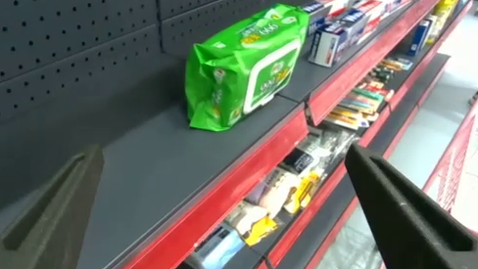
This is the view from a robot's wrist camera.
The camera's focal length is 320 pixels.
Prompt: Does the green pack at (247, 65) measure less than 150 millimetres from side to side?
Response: Yes.

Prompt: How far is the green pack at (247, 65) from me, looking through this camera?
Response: 36.5 centimetres.

